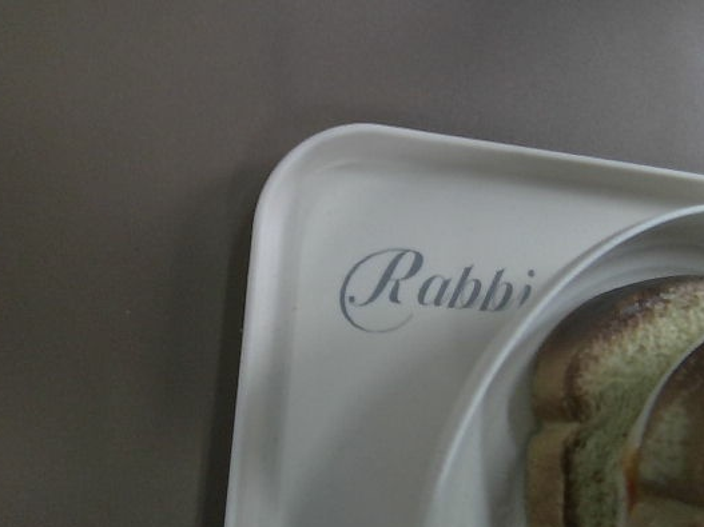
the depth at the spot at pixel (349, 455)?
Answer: Roughly 19.2 cm
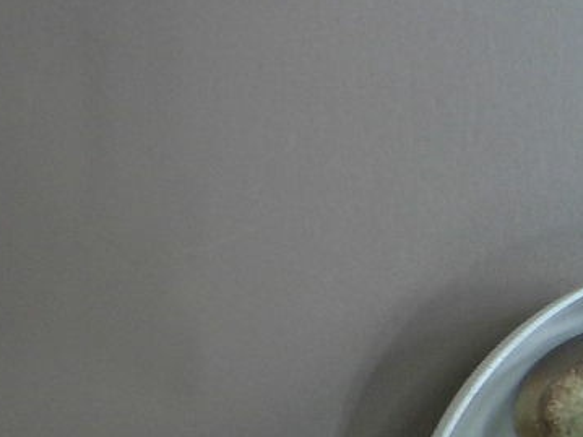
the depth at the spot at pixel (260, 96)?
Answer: Roughly 22.9 cm
